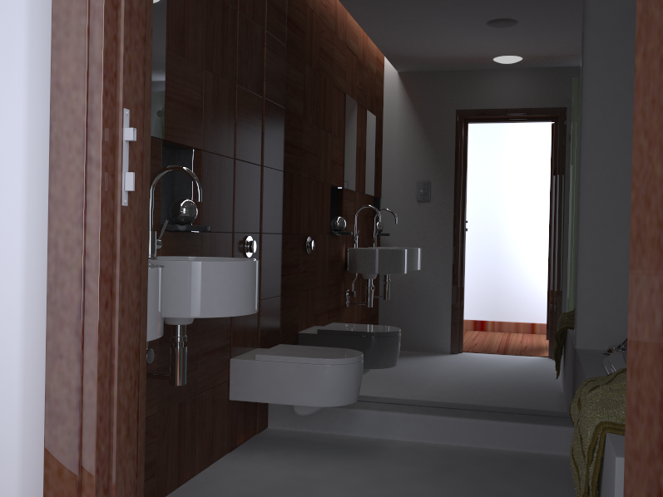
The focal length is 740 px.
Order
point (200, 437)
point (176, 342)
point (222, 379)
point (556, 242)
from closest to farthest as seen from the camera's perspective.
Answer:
point (176, 342)
point (200, 437)
point (222, 379)
point (556, 242)

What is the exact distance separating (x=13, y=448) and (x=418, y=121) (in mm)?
2777

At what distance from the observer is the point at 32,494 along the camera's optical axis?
110 cm

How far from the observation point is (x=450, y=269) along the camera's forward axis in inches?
139

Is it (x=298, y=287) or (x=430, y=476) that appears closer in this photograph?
(x=430, y=476)

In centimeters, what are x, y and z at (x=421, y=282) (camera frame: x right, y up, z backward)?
(44, -16, -358)

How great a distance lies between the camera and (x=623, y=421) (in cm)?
194

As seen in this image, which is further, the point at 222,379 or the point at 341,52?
the point at 341,52

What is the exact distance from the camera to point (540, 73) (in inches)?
135

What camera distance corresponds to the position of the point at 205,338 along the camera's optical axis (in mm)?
2945

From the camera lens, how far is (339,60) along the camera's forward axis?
145 inches

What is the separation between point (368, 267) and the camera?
365cm

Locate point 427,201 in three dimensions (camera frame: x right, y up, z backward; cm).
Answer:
(47, 23, -357)

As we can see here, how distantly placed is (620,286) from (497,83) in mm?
1100

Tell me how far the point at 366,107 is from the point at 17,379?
2.76 m

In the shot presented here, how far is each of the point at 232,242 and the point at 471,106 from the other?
131cm

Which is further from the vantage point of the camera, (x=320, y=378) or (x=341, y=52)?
(x=341, y=52)

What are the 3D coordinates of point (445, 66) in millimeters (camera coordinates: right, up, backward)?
(549, 875, -3536)

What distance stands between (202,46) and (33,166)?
1878 millimetres

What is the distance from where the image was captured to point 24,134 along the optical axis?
110cm

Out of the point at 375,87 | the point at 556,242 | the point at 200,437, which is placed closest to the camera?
the point at 200,437

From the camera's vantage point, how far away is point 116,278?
1.04m

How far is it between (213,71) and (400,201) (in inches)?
45.2
